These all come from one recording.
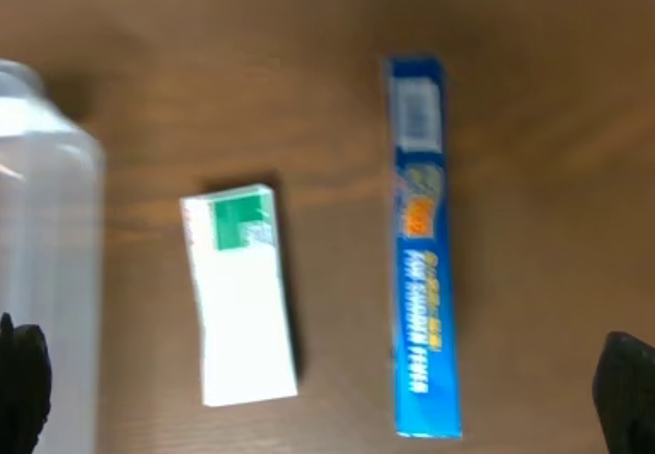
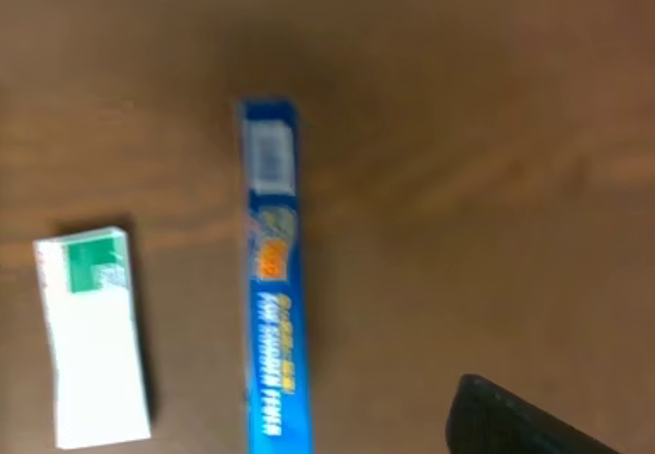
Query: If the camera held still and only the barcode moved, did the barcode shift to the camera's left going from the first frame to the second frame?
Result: yes
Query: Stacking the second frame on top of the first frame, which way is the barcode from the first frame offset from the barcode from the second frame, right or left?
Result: right
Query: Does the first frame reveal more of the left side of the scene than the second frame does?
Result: yes
